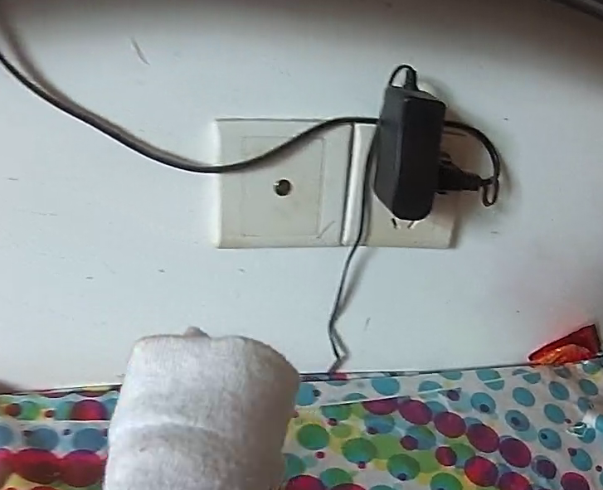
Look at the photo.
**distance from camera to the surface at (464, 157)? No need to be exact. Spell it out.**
Thirteen inches.

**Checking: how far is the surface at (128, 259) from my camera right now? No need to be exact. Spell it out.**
Thirteen inches.

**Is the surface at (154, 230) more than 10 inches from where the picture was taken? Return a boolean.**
True

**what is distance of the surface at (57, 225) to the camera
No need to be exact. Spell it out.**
Twelve inches.

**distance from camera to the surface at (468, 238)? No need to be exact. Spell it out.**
Fifteen inches.

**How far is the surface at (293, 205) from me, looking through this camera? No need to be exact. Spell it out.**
Thirteen inches.

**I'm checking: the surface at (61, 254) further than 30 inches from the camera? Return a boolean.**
False

